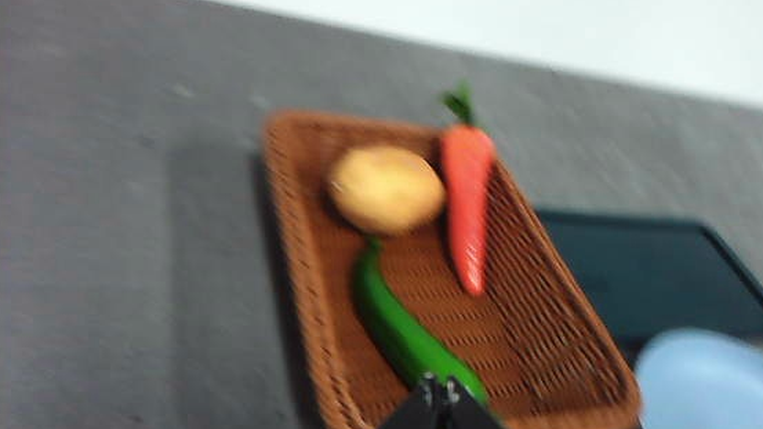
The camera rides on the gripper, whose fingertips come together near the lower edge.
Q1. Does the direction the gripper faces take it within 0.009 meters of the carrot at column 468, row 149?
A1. no

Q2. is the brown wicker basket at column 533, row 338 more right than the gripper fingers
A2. yes

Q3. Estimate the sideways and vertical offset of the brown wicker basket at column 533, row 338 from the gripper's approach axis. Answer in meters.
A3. right: 0.061, then down: 0.120

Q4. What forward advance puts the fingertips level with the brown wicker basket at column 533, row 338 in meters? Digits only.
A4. 0.277

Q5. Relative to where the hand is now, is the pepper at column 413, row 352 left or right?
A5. left

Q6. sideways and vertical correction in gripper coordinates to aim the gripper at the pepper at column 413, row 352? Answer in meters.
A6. left: 0.017, then down: 0.101

